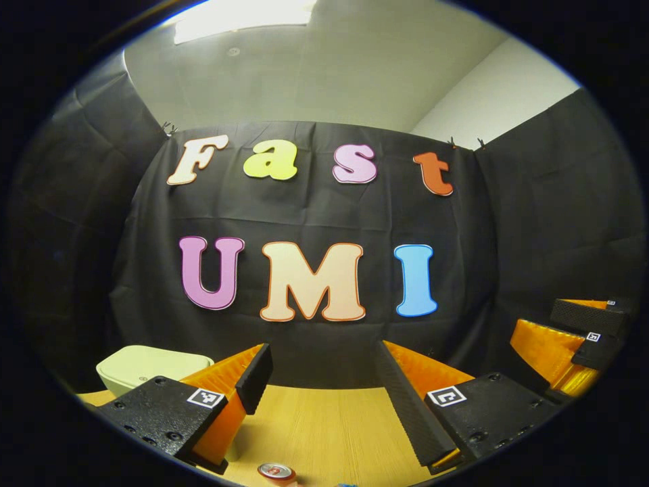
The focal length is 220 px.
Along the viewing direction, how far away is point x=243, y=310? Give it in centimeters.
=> ~65.6 cm.
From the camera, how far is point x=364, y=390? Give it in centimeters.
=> ~59.8 cm.
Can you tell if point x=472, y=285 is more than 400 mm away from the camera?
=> Yes.
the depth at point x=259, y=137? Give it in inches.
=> ~33.2 in.
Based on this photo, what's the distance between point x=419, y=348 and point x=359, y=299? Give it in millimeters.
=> ~308 mm.
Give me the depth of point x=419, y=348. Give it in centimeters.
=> ~62.2 cm.
